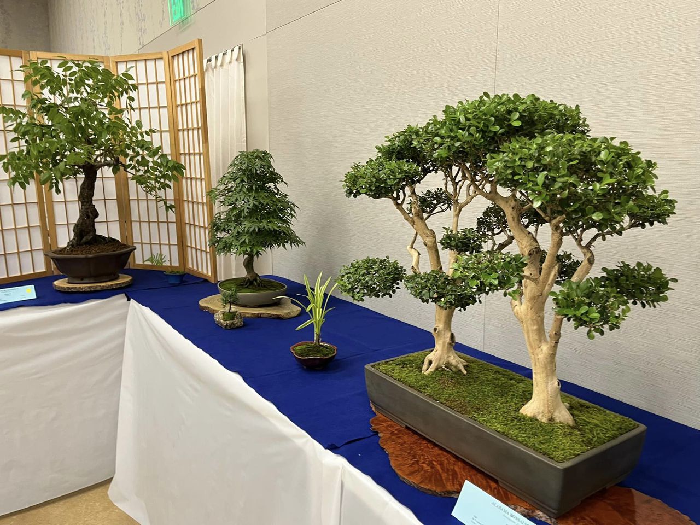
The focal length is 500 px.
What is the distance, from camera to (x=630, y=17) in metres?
1.12

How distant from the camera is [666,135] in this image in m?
1.10

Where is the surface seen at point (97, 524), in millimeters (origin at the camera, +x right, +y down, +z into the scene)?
(-1113, 1154, 2211)

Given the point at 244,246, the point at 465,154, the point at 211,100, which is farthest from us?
the point at 211,100

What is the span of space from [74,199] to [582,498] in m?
2.74

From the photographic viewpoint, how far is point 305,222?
242 cm

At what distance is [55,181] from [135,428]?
1.13 metres

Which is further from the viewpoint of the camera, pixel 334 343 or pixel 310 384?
pixel 334 343

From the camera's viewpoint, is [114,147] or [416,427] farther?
[114,147]

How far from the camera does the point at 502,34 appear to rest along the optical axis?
4.62 ft

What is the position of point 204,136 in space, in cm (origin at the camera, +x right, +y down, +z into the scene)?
(-70, -60, 241)

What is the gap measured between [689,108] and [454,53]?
711mm

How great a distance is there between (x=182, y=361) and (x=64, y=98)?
1.41m

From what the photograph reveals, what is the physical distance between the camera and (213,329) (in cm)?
180

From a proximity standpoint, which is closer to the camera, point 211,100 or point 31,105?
point 31,105

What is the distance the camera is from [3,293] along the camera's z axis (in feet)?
7.26

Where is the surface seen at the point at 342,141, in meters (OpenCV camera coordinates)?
(-0.03, -0.50, 2.08)

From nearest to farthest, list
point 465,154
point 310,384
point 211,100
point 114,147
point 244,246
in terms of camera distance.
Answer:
point 465,154
point 310,384
point 244,246
point 114,147
point 211,100

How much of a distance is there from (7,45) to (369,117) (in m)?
6.44

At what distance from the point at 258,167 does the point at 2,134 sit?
1.45 meters

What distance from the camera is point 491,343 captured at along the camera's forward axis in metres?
1.58

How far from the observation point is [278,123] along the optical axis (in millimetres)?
2529

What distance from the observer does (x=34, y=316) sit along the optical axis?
2119 mm
